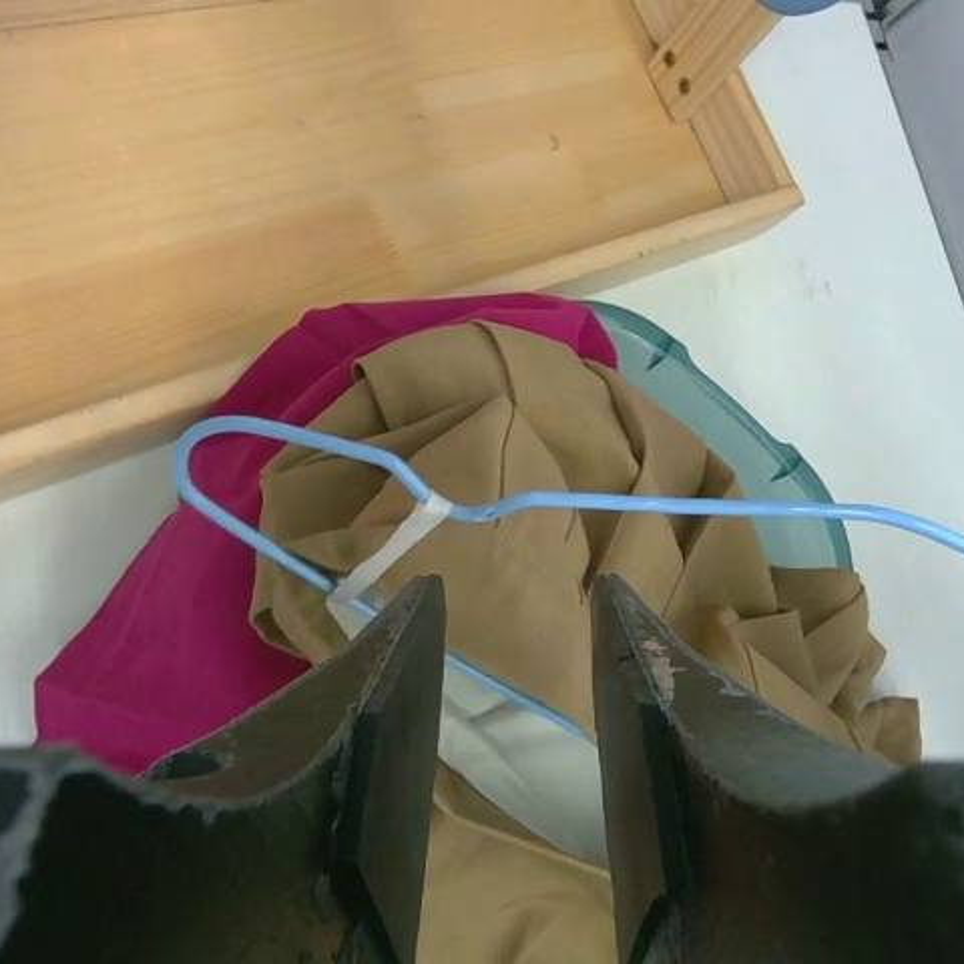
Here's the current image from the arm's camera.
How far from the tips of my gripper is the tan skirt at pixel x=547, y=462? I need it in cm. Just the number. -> 18.7
